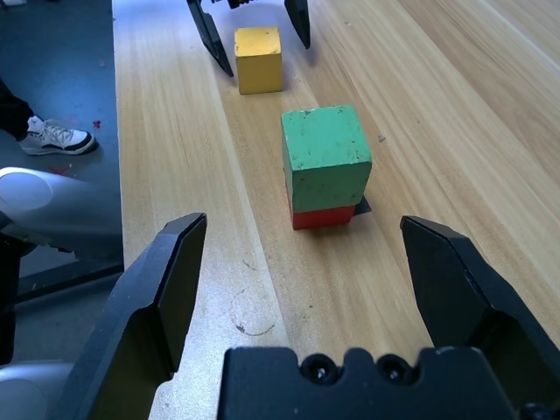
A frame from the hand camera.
For the spot at pixel (168, 298) and the spot at pixel (203, 392), whose distance to the camera is larger? spot at pixel (203, 392)
What's the z-distance of the spot at pixel (157, 143) from the camera (m)? A rough figure will do. Just the number. 0.28
Please tell me whether the spot at pixel (18, 323) or the spot at pixel (210, 235) is farther from the camera. spot at pixel (18, 323)
So which is further, the spot at pixel (258, 116) or the spot at pixel (93, 290)? spot at pixel (93, 290)
How far is the spot at pixel (258, 116) to the spot at pixel (18, 323) (m)? A rough figure will do. Just the number. 1.05
